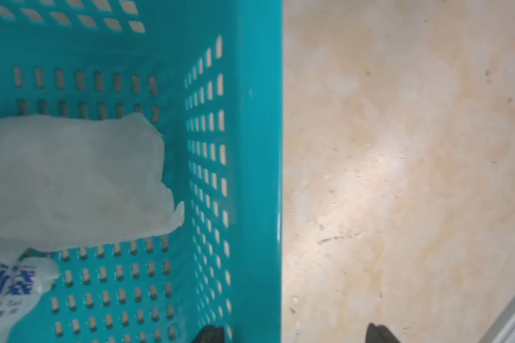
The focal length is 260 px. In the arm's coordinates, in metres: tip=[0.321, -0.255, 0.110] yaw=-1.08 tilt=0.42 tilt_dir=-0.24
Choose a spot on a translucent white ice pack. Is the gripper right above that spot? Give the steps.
Translucent white ice pack: pixel (43, 178)
Going straight down, the gripper lands at: (246, 237)
Error right in the picture ~ -0.095 m
Error up in the picture ~ 0.049 m
Picture right, in the arm's axes = (cos(yaw), sin(yaw)) = (cos(-1.08), sin(-1.08)) = (0.471, -0.882)
Picture up, in the arm's axes = (-sin(yaw), cos(yaw)) = (0.882, 0.471)
Move = error right * picture right + error up * picture up = -0.095 * (0.471, -0.882) + 0.049 * (0.882, 0.471) = (-0.002, 0.107) m
New position = tip + move = (0.321, -0.255) + (-0.002, 0.107) = (0.319, -0.148) m
Length of the move = sqrt((-0.002)**2 + 0.107**2) = 0.107 m
Lined up (within 0.02 m)? 0.107 >= 0.02, so no
